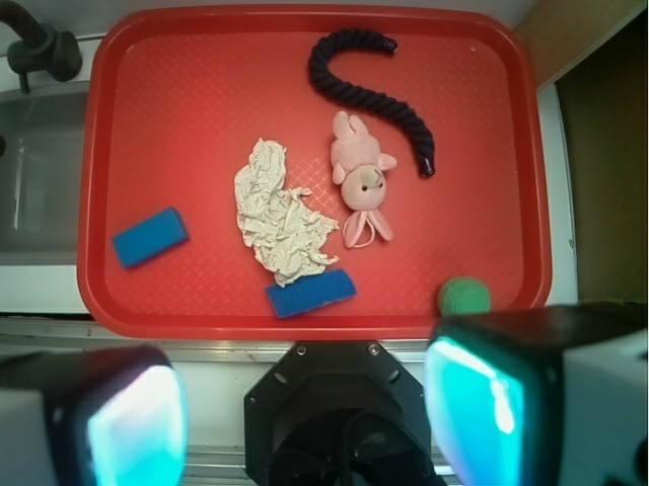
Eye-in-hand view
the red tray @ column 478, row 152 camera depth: 311 millimeters
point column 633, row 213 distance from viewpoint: 253 millimeters
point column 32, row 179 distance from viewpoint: 312 millimeters
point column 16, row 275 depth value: 304 millimeters
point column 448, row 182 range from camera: 307 millimeters
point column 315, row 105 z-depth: 312 millimeters
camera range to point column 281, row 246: 282 millimeters
